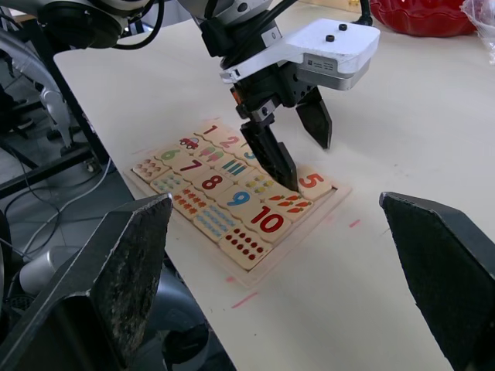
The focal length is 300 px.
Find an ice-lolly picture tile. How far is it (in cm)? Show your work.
Pixel: (243, 245)
Opposite edges: (233, 259), (255, 233)
Span in pixels = √((255 - 233)² + (259 - 233)²) = 34 px
Actual span ≈ 2.7 cm
Depth = focal length · actual span / span in pixels = 300 · 2.7 / 34 = 23.8 cm
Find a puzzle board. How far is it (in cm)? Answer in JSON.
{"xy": [241, 216], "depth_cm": 25.7}
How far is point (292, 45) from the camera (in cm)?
19.5
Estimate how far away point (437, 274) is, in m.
0.07
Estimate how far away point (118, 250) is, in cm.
6.5
